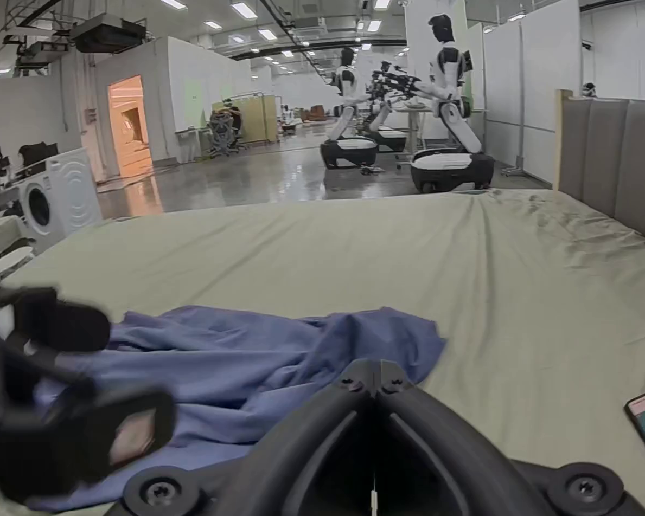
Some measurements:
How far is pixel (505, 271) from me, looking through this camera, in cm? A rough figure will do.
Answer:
Around 49 cm
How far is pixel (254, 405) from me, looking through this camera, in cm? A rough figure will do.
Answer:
Around 29 cm
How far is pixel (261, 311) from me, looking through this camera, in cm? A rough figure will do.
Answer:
Around 49 cm
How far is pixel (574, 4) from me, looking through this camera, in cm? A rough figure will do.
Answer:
Around 127 cm
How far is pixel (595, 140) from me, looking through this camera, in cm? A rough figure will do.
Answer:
Around 62 cm
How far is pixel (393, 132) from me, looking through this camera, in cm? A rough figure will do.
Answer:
Around 474 cm
